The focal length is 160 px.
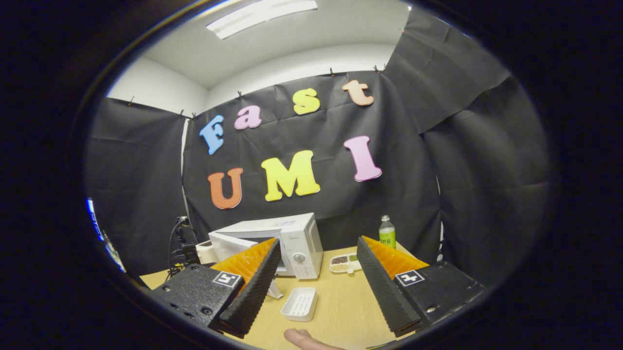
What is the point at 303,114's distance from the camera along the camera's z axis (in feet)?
3.229

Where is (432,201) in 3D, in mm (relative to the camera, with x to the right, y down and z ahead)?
(740, 165, 756)

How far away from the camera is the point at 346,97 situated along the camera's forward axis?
95.9 cm

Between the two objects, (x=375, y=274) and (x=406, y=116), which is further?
(x=406, y=116)

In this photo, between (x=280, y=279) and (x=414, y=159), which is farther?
(x=414, y=159)

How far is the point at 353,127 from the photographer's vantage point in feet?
3.026

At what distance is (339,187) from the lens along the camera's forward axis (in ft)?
2.817

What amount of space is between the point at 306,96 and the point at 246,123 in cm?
50.1

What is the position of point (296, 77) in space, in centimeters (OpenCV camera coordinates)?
(-15.1, -97.6, 107.4)

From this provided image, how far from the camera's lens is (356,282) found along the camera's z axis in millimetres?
379

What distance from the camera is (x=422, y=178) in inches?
30.93

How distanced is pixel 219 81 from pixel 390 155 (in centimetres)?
279.7

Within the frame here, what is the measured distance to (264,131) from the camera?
996mm

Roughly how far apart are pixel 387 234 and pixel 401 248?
0.159 meters

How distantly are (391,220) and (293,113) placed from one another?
1.000m

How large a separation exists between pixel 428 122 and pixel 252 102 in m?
1.256

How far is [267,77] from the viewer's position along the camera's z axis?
61.30 inches

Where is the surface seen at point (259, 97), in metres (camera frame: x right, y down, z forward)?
(-0.430, -0.719, 1.037)

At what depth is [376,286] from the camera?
0.269 feet

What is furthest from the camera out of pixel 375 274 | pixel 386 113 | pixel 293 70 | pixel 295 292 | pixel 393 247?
pixel 293 70

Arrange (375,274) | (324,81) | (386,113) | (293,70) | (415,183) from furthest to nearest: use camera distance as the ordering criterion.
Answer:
(293,70)
(324,81)
(386,113)
(415,183)
(375,274)

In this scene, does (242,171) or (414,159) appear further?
(242,171)

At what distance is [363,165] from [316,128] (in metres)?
0.407
